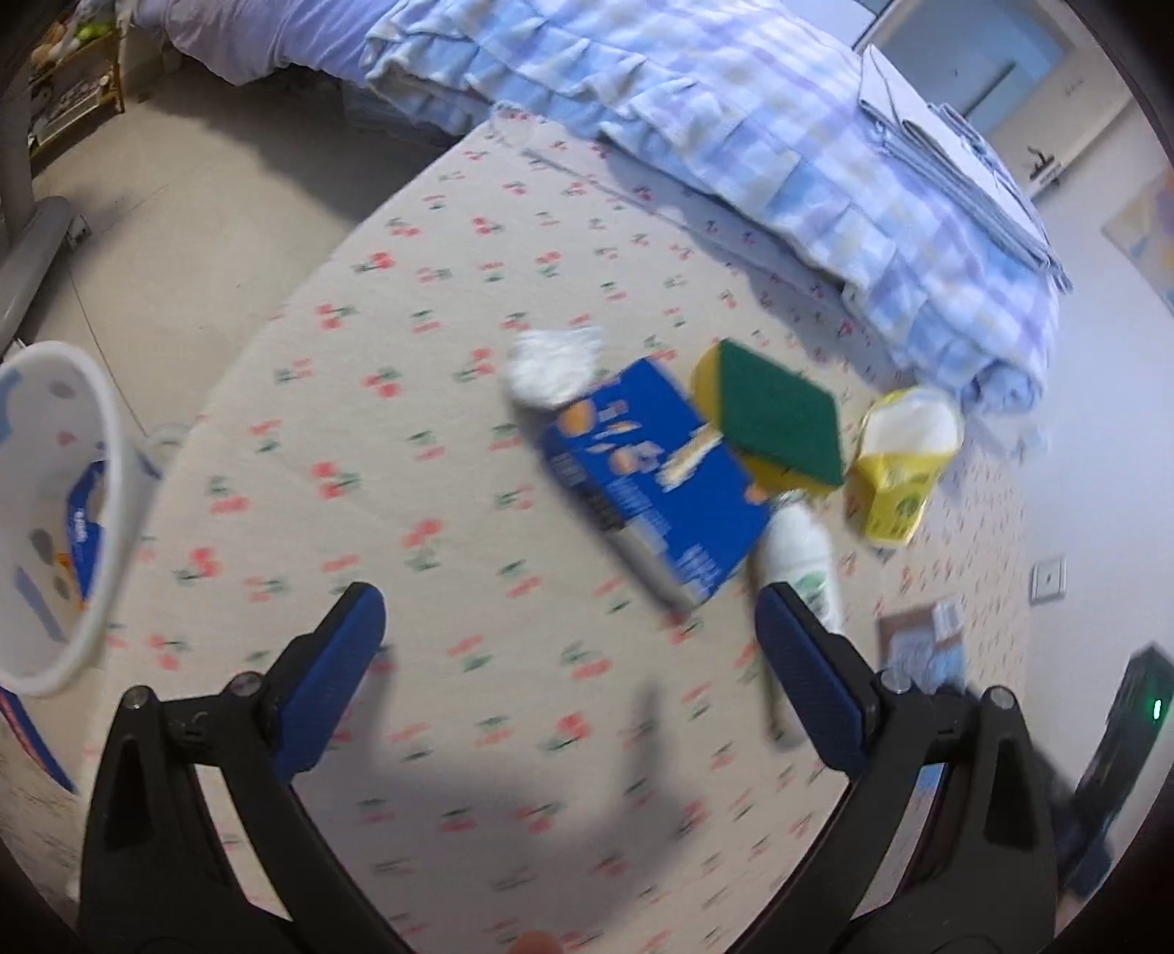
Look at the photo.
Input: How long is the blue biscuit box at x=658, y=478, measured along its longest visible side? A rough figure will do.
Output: 4 inches
